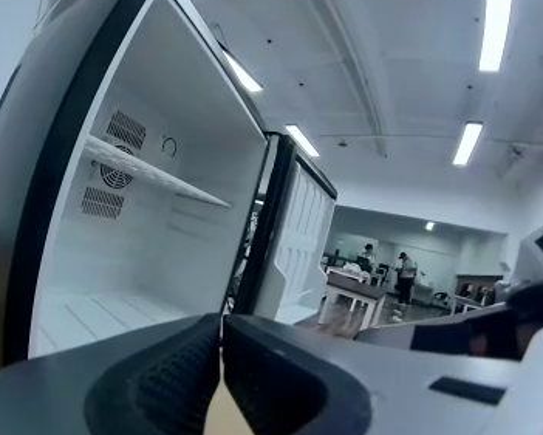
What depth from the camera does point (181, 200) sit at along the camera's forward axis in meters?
0.511

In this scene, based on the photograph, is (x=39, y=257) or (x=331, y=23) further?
(x=331, y=23)

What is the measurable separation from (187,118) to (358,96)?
360.9cm

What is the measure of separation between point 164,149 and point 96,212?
20.9 centimetres

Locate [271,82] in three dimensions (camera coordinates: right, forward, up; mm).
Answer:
(72, 3609, 2279)

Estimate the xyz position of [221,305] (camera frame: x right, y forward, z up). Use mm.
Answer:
(-98, 461, -185)

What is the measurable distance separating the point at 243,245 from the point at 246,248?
0.035ft

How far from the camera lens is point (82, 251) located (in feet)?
1.069

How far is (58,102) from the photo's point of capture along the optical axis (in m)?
0.105

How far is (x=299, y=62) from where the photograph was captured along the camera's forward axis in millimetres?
3048

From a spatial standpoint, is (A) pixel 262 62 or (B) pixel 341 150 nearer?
(A) pixel 262 62

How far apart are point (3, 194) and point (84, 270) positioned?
0.284 meters

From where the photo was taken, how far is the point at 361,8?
6.206 ft

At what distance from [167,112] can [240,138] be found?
0.163 meters

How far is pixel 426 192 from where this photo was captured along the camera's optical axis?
185.94 inches

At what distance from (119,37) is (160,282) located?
0.486m

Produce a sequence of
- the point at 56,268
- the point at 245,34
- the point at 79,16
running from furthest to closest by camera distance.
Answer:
the point at 245,34, the point at 56,268, the point at 79,16

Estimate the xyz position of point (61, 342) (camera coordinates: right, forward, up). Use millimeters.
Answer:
(-249, 195, -165)

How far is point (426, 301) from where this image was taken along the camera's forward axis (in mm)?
5382

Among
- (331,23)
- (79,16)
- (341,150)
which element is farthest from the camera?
(341,150)

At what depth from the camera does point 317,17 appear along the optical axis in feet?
6.683

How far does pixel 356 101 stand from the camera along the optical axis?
350.9 centimetres

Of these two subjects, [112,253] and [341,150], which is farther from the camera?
[341,150]
